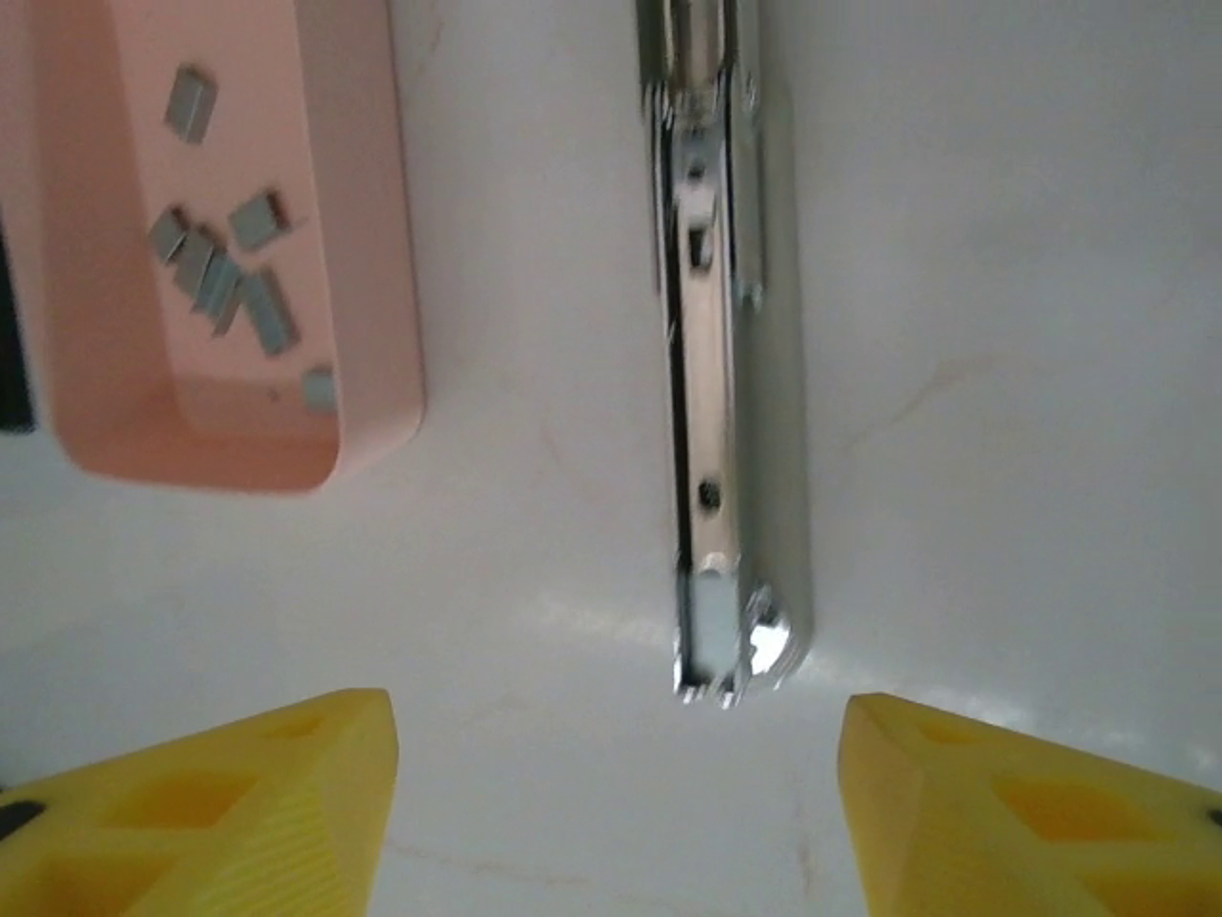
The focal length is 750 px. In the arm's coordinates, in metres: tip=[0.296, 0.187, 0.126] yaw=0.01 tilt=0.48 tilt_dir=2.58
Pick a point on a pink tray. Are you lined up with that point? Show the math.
Pink tray: pixel (159, 402)
Where the gripper would land: (790, 506)
Error right in the image ≈ -0.227 m
Error up in the image ≈ 0.014 m
Image right, in the arm's axes = (cos(yaw), sin(yaw)) = (cos(0.01), sin(0.01)) = (1.000, 0.010)
Image up, in the arm's axes = (-sin(yaw), cos(yaw)) = (-0.010, 1.000)
Move = error right × image right + error up × image up = -0.227 × (1.000, 0.010) + 0.014 × (-0.010, 1.000) = (-0.227, 0.012) m
Target = tip + move = (0.296, 0.187) + (-0.227, 0.012) = (0.069, 0.199) m
Distance to move = √((-0.227)² + 0.012²) = 0.227 m
Lined up (within 0.02 m)? 0.227 ≥ 0.02, so no
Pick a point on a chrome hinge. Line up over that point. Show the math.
Chrome hinge: pixel (745, 631)
Where the gripper would land: (790, 506)
Error right in the image ≈ -0.004 m
Error up in the image ≈ -0.025 m
Image right, in the arm's axes = (cos(yaw), sin(yaw)) = (cos(0.01), sin(0.01)) = (1.000, 0.010)
Image up, in the arm's axes = (-sin(yaw), cos(yaw)) = (-0.010, 1.000)
Move = error right × image right + error up × image up = -0.004 × (1.000, 0.010) + (-0.025) × (-0.010, 1.000) = (-0.004, -0.025) m
Target = tip + move = (0.296, 0.187) + (-0.004, -0.025) = (0.292, 0.162) m
Distance to move = √((-0.004)² + (-0.025)²) = 0.025 m
Lined up to begin with (within 0.02 m)? 0.025 ≥ 0.02, so no
